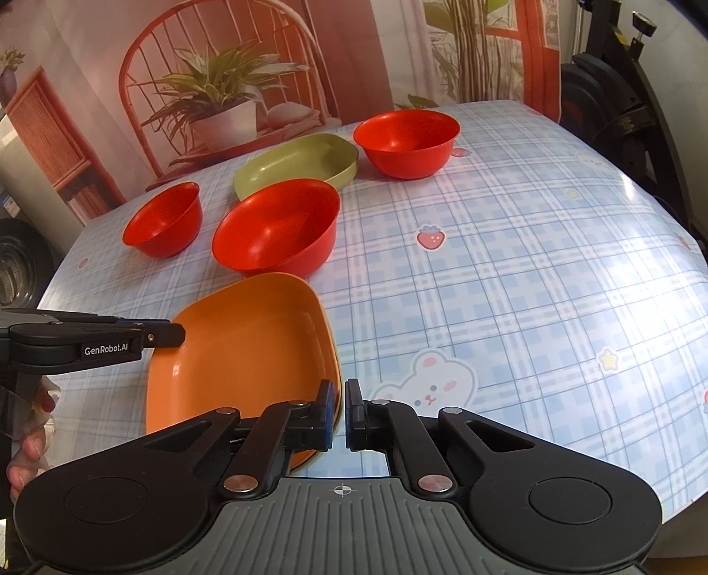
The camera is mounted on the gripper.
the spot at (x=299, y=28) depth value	42.5 centimeters.
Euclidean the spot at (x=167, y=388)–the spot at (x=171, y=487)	17.1 centimeters.
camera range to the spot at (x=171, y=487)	5.1 centimeters.
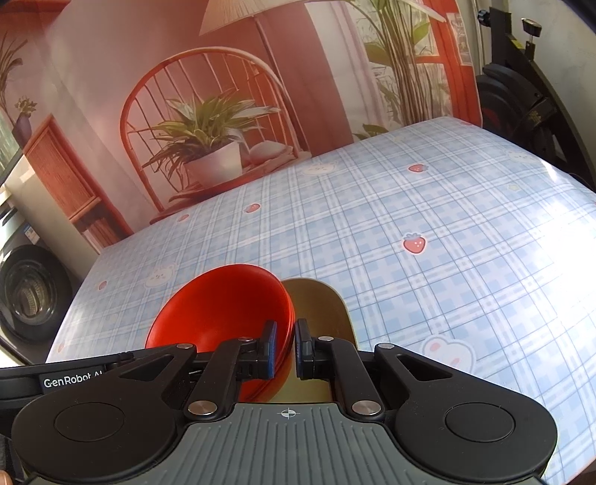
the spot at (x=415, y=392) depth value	5.9 centimeters.
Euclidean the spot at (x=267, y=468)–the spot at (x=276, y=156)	67.5 centimeters.
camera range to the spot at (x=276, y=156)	64.9 centimeters.
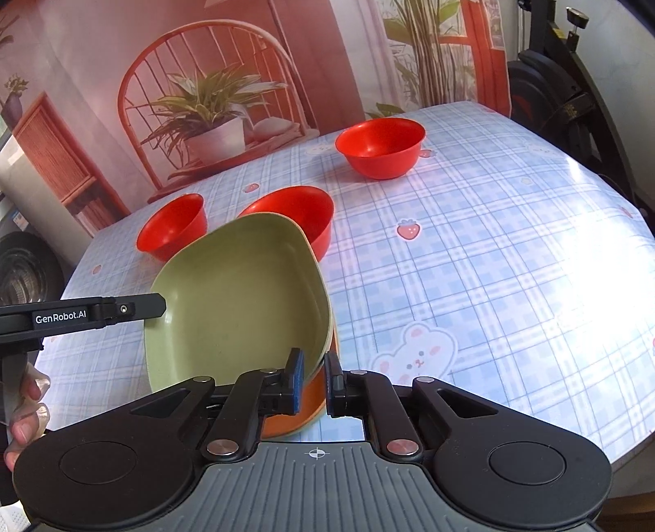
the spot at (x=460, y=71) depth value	50.5 centimeters.
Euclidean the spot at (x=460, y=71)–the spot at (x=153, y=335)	75.1 centimeters.
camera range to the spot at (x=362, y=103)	59.3 centimeters.
